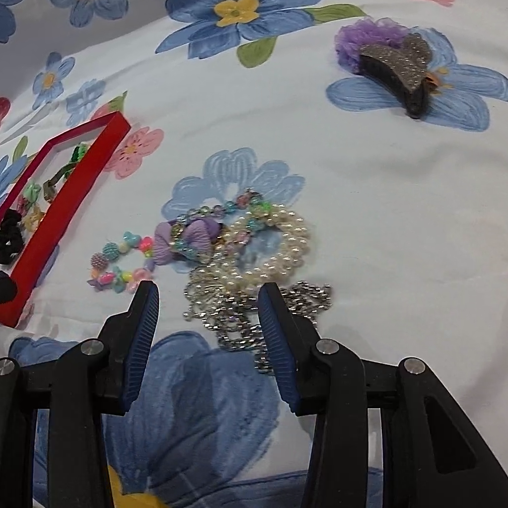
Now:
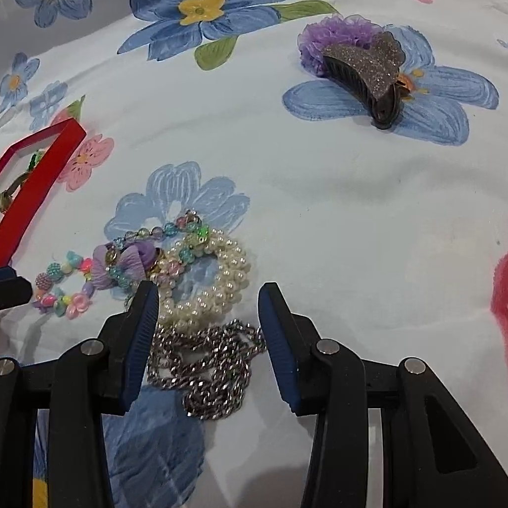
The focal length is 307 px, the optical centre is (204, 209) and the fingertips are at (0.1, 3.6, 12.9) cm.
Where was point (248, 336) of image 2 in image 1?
[312, 296]
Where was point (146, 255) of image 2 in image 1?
[210, 230]
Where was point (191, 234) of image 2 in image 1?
[256, 207]
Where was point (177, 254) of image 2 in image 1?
[243, 226]
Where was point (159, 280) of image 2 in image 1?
[227, 250]
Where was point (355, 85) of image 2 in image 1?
[389, 81]
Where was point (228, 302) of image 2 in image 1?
[293, 266]
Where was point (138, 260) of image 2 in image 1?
[205, 233]
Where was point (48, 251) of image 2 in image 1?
[102, 233]
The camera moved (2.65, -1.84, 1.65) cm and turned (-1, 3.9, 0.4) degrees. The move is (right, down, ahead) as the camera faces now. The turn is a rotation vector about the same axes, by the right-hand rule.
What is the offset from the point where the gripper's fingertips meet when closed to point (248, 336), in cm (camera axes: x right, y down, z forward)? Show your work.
Same point in image 1: (312, 296)
Lens distortion: significant, but it mostly cancels in the depth
Corrected for the turn = (312, 296) rotated by (1, -3.9, -0.4) degrees = (289, 288)
Shift in y = 288 - 336 = -48 px
Pixels from centre = 288 - 209 = 79 px
Depth = (focal length × move down - pixels from centre × move ahead) / shift = (307 × (-1.84) - 79 × 1.65) / (-48) = (-564.88 - 130.35) / (-48) = -695.23 / (-48) = 14.5 cm
Right of the camera ≈ 2.2 cm
Down from the camera ≈ 6.4 cm
Offset = (right, down, depth) - fingertips = (2.2, 6.4, 14.5) - (0.1, 3.6, 12.9) = (2.1, 2.8, 1.6) cm
Is that point where the fingertips would close? no
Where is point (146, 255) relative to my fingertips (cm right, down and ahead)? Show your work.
Same point in image 1: (210, 230)
Lens distortion: small
Corrected for the turn = (210, 230) rotated by (1, -3.9, -0.4) degrees = (189, 225)
Shift in x = 189 - 146 = 43 px
Pixels from centre = 189 - 204 = -15 px
Depth = (focal length × move right - pixels from centre × move ahead) / shift = (307 × 2.65 - (-15) × 1.65) / 43 = (813.55 - (-24.75)) / 43 = 838.3 / 43 = 19.5 cm
Right of the camera = (x - centre x) × depth / focal length = (146 - 204) × 19.5 / 307 = -3.7 cm
Down from the camera = (y - centre y) × depth / focal length = (255 - 209) × 19.5 / 307 = 2.9 cm
Offset = (right, down, depth) - fingertips = (-3.7, 2.9, 19.5) - (0.1, 3.6, 12.9) = (-3.8, -0.7, 6.6) cm
Is that point where the fingertips would close? no
